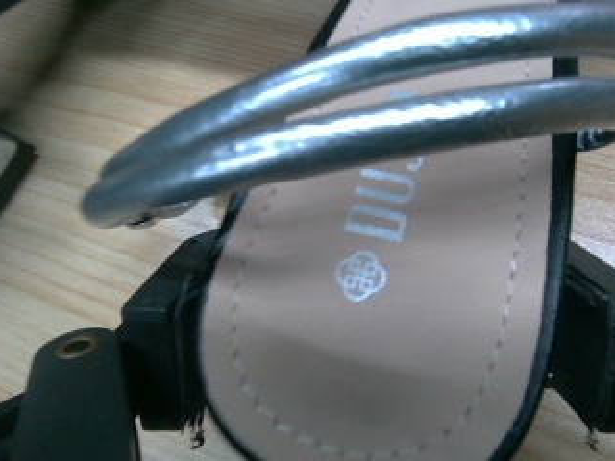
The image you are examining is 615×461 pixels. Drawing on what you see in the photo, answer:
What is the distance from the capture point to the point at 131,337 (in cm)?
6.2

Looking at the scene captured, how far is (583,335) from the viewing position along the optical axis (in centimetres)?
6.6

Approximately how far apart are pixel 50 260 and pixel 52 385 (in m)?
0.099

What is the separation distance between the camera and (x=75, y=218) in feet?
0.463

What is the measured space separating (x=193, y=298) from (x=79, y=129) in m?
0.116

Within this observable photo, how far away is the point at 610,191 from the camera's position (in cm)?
10.5

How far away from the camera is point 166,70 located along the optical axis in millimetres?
152

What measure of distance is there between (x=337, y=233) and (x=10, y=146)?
5.70 inches

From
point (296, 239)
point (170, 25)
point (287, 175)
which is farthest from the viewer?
point (170, 25)

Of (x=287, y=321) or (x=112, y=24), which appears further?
(x=112, y=24)

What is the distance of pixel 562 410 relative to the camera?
93mm

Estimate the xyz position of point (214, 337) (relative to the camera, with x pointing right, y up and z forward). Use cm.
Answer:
(-1.2, -1.4, 5.7)

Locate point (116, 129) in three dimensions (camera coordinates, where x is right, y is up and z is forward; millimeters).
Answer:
(-66, 35, 149)

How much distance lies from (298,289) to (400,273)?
0.014 m

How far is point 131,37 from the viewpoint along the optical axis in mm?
161

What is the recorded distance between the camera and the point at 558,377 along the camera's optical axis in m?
0.075

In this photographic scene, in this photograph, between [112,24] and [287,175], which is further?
[112,24]
